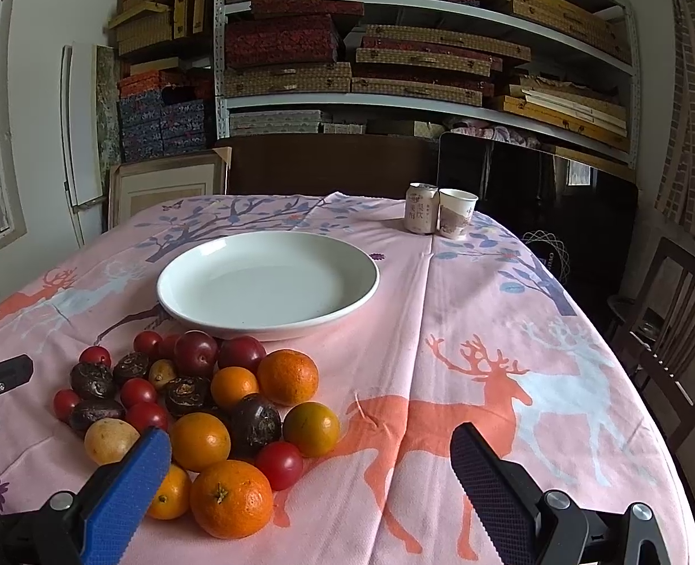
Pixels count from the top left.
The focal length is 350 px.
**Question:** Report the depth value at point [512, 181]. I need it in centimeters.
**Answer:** Roughly 122 cm from the viewpoint.

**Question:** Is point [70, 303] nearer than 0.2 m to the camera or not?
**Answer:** No.

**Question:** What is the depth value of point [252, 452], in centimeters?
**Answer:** Close to 19 cm.

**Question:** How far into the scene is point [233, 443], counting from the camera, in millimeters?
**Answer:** Roughly 194 mm.

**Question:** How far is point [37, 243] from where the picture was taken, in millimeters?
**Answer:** 1032 mm.

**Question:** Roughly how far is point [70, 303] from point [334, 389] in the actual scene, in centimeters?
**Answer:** They're about 39 cm apart.

